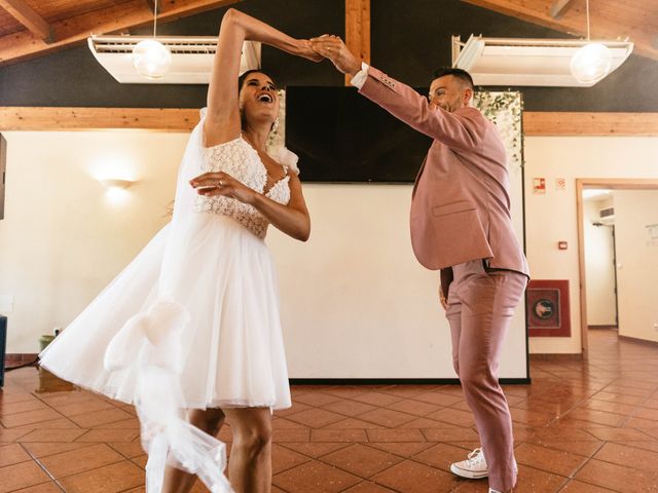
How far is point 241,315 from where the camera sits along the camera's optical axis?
1.16m

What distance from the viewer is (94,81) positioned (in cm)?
568

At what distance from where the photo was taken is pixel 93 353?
1.12 meters

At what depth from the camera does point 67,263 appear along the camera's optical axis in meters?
5.39

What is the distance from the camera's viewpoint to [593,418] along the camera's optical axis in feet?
9.68

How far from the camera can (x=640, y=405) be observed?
10.8 feet

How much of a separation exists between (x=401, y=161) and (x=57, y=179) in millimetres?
4255

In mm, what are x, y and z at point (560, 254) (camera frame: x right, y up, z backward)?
(2918, -97, -5523)

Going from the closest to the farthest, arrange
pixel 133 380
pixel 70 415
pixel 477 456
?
pixel 133 380
pixel 477 456
pixel 70 415

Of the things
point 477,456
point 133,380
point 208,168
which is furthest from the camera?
point 477,456

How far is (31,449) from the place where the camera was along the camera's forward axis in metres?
2.39

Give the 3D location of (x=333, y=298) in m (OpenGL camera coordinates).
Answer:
(0.04, -0.50, -4.19)

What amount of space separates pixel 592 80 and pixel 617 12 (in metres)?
1.97

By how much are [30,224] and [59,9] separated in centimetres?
262

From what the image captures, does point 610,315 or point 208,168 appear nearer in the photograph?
point 208,168

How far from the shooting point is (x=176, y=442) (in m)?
1.00

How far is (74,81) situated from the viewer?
569 cm

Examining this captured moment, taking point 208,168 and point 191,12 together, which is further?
point 191,12

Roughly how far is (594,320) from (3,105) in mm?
11062

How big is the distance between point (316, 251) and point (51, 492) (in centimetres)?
277

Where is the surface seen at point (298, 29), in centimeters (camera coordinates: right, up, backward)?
(-40, 284, -574)

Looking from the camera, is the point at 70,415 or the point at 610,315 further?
the point at 610,315

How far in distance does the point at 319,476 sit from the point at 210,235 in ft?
4.61
